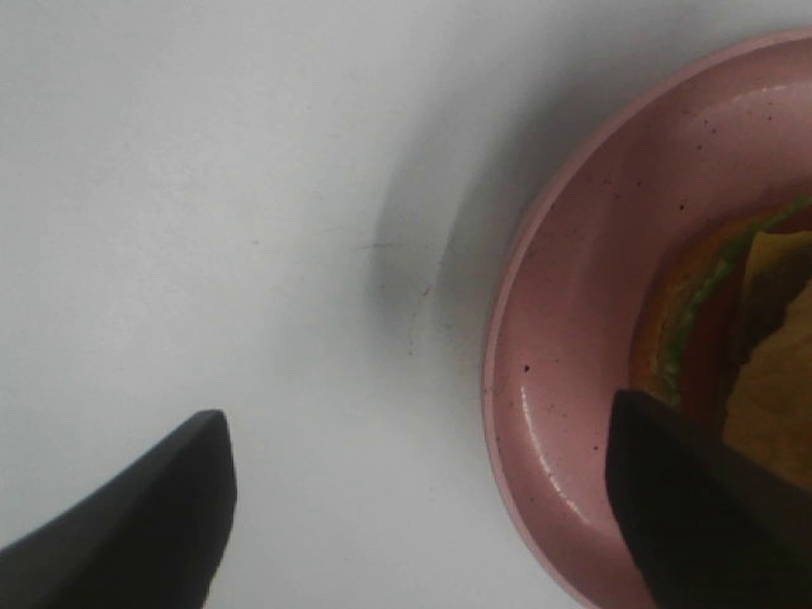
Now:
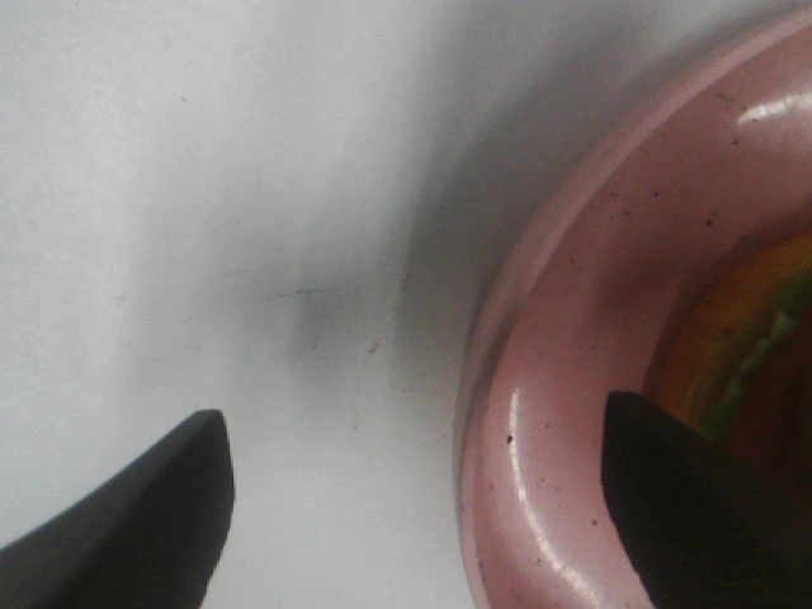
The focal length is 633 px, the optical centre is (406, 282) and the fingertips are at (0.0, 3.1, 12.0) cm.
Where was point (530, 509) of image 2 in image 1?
[542, 429]
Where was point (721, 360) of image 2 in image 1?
[681, 298]
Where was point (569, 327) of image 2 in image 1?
[574, 281]
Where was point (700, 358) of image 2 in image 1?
[667, 297]
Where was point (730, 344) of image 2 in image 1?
[688, 285]
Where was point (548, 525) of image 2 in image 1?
[556, 445]
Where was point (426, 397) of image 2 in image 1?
[463, 333]
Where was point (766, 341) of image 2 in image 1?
[711, 280]
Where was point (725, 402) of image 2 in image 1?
[682, 326]
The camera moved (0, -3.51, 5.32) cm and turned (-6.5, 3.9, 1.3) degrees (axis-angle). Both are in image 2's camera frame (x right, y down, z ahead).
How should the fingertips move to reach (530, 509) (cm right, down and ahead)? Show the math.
Match in image 1: (542, 429)
Lens distortion: small
Without the rotation = (542, 429) rotated by (6.5, -3.9, -1.3) degrees = (498, 351)
Shift in y = 351 − 509 = -158 px
Pixels from centre = 351 − 282 = 69 px
Depth = (focal length × move down − pixels from centre × move ahead) / shift = (633 × (-3.51) − 69 × 5.32) / (-158) = (-2221.83 − 367.08) / (-158) = -2588.91 / (-158) = 16.4 cm
Right of the camera = (x − centre x) × depth / focal length = (530 − 406) × 16.4 / 633 = 3.2 cm
Down from the camera = (y − centre y) × depth / focal length = (509 − 282) × 16.4 / 633 = 5.9 cm
Offset = (right, down, depth) − fingertips = (3.2, 5.9, 16.4) − (0.0, 3.1, 12.0) = (3.2, 2.8, 4.4) cm
Would the fingertips close on that exact spot? no
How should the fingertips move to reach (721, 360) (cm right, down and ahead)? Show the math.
Match in image 1: (681, 298)
Lens distortion: small
Without the rotation = (681, 298) rotated by (6.5, -3.9, -1.3) degrees = (632, 221)
Shift in y = 221 − 360 = -139 px
Pixels from centre = 221 − 282 = -61 px
Depth = (focal length × move down − pixels from centre × move ahead) / shift = (633 × (-3.51) − (-61) × 5.32) / (-139) = (-2221.83 − (-324.52)) / (-139) = -1897.31 / (-139) = 13.6 cm
Right of the camera = (x − centre x) × depth / focal length = (721 − 406) × 13.6 / 633 = 6.8 cm
Down from the camera = (y − centre y) × depth / focal length = (360 − 282) × 13.6 / 633 = 1.7 cm
Offset = (right, down, depth) − fingertips = (6.8, 1.7, 13.6) − (0.0, 3.1, 12.0) = (6.8, -1.4, 1.6) cm
Would the fingertips close on that exact spot? no
